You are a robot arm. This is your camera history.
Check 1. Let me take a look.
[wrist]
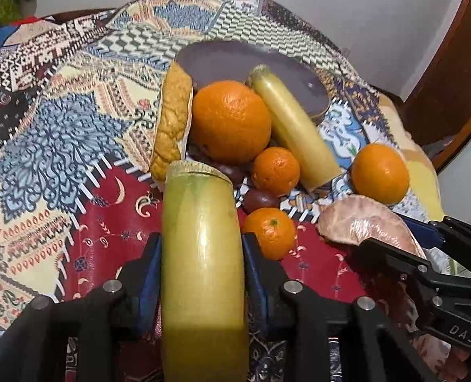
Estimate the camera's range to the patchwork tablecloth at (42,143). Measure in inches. 5.6
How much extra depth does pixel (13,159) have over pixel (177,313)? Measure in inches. 1.7
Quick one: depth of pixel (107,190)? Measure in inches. 5.4
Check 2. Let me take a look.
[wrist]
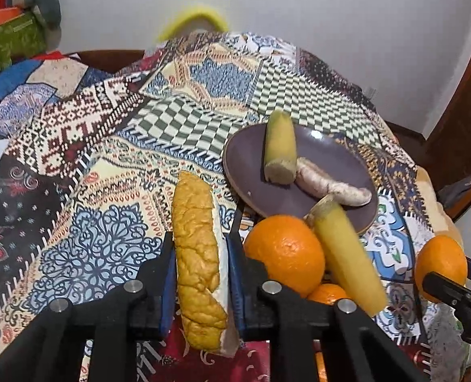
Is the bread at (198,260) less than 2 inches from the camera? No.
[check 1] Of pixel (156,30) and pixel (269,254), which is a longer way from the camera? pixel (156,30)
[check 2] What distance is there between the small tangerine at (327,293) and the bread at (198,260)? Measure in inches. 4.7
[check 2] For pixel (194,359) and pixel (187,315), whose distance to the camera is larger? pixel (194,359)
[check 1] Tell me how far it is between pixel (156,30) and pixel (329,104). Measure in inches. 11.1
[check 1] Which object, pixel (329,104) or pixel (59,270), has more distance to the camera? pixel (329,104)
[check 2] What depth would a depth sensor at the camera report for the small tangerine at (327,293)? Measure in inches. 6.5
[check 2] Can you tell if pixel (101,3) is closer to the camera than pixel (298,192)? No.
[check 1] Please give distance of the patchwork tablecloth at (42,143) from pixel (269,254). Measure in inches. 7.0
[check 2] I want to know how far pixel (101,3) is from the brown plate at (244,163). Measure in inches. 55.5
